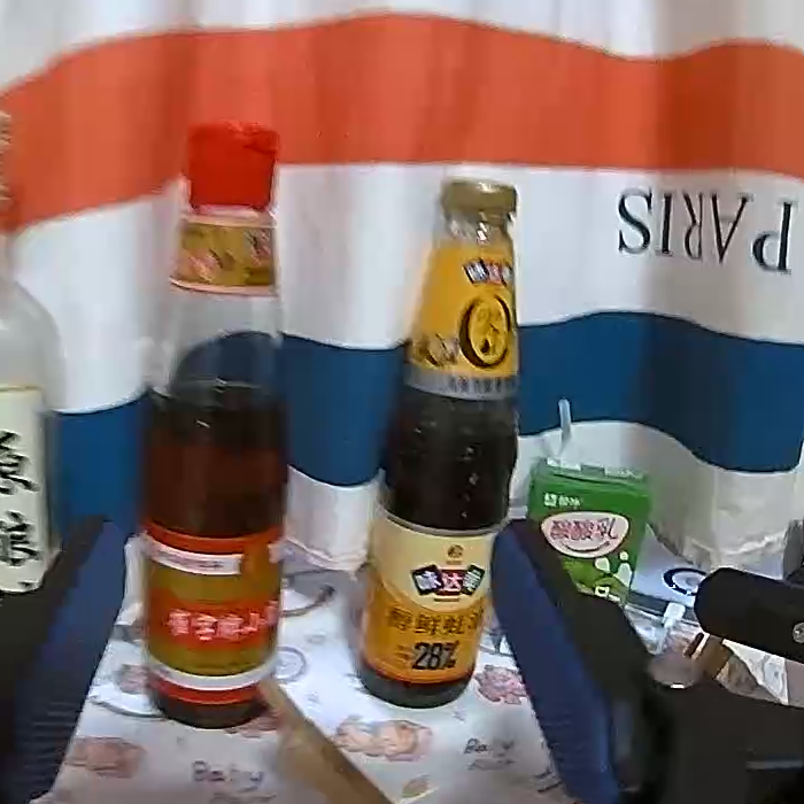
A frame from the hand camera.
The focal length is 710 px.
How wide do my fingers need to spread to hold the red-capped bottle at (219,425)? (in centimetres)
Approximately 5.3cm
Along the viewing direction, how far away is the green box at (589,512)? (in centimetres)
Approximately 33.0cm
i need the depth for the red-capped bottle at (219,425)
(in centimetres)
Approximately 26.5cm
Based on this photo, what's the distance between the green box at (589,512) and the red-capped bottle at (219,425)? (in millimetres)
Approximately 196mm
